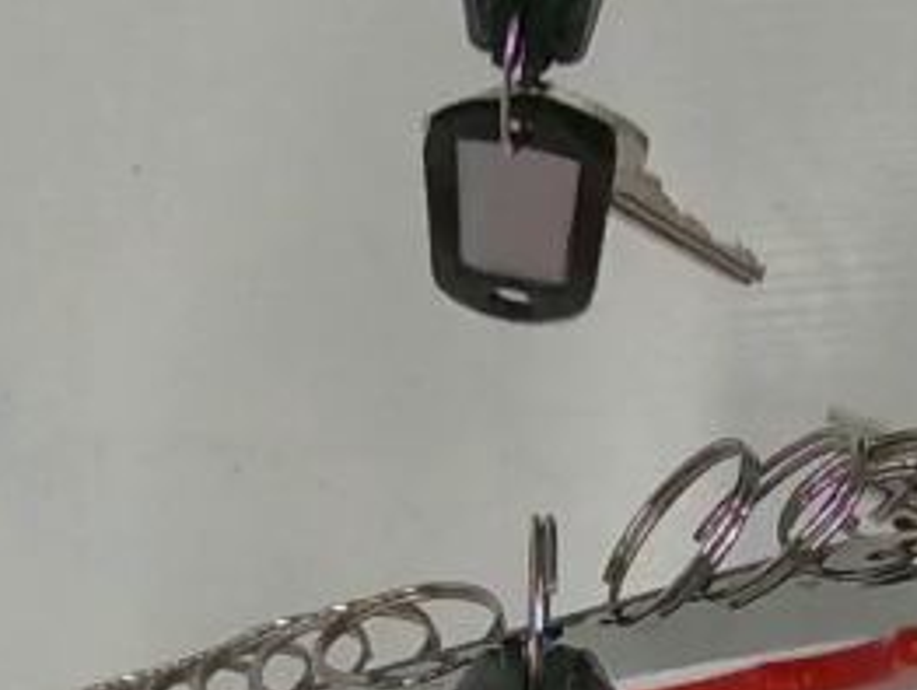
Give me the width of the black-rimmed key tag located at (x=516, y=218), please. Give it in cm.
The true width of the black-rimmed key tag located at (x=516, y=218) is 2 cm.

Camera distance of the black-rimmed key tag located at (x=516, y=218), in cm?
Measured from the camera, the black-rimmed key tag located at (x=516, y=218) is 16 cm away.

